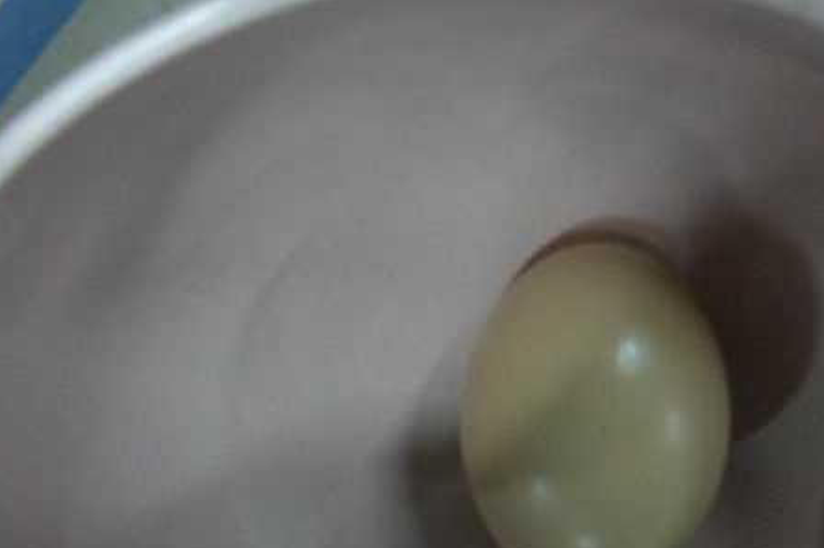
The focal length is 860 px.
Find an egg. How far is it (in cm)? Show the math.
Pixel: (595, 413)
Endpoints: (461, 417), (728, 417)
Apparent size = 728 - 461 = 267 px
Physical size ~ 4.0 cm
Depth = focal length * physical size / apparent size = 860 * 4.0 / 267 = 12.9 cm
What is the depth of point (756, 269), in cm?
13.2
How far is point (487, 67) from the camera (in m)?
0.111
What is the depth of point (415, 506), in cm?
16.6
